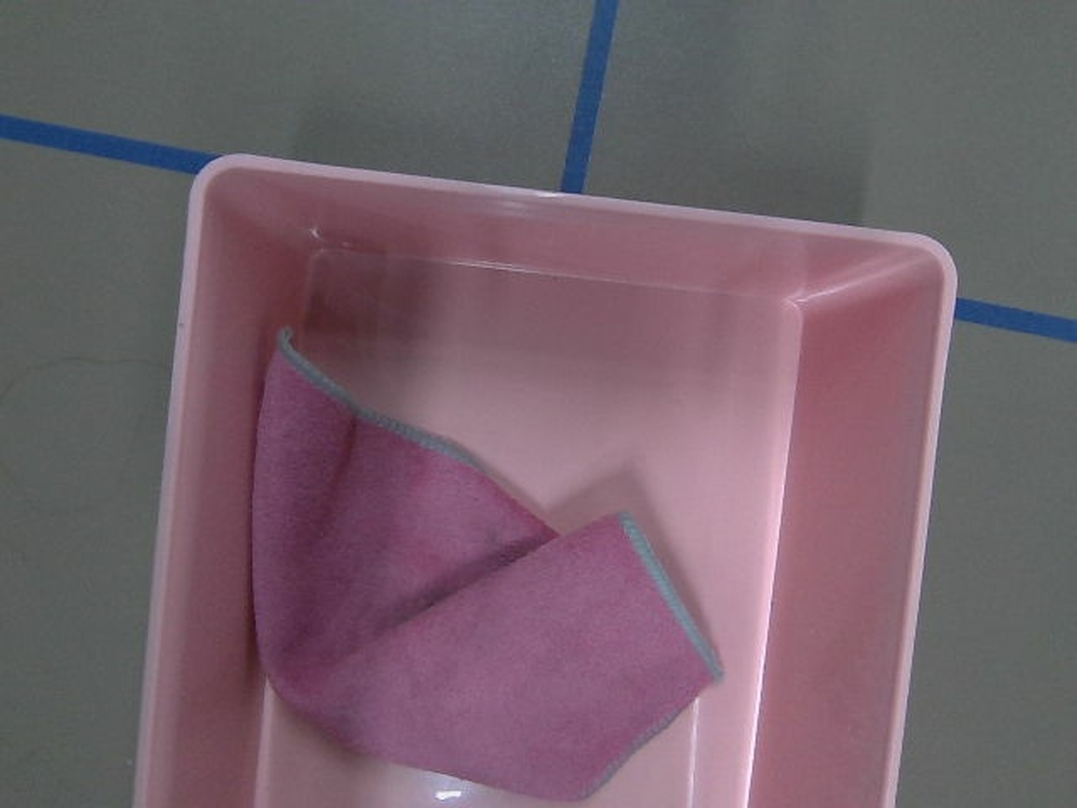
Going straight from the folded pink cloth located at 456,657 to the pink bin located at 859,507 covers 17 cm.
A gripper closing on the folded pink cloth located at 456,657 needs an opening of about 12 cm.
The object referred to as the folded pink cloth located at 456,657 is roughly 20 cm long.
